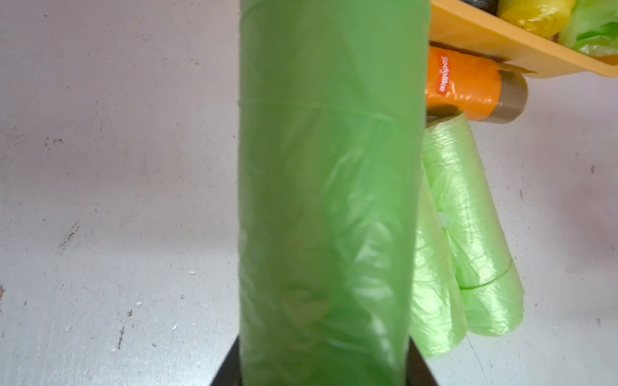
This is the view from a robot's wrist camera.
**Question:** Need to know if pixel (182,157) is further from the camera than pixel (589,150).
[A] Yes [B] No
**Answer:** B

**Question:** Depth of pixel (97,360) from the viewer?
[A] 2.5 in [B] 7.6 in [C] 4.4 in [D] 1.5 in
**Answer:** B

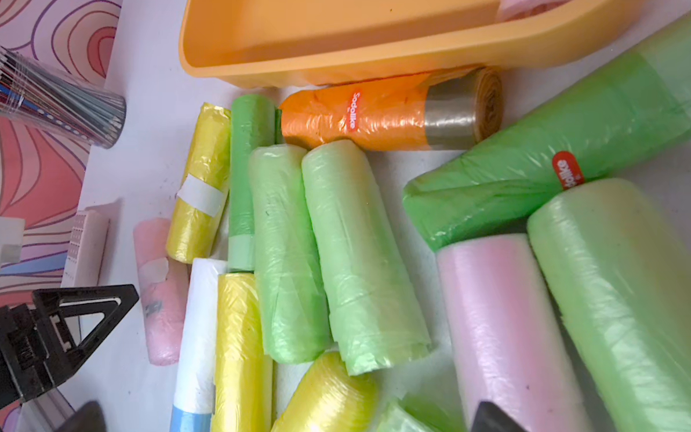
**Question:** Need to know if pixel (170,167) is further from the camera than pixel (664,303).
[A] No [B] Yes
**Answer:** B

**Question:** Depth of pixel (580,265) from the viewer?
[A] 3.3 in [B] 4.9 in [C] 7.3 in [D] 2.2 in
**Answer:** C

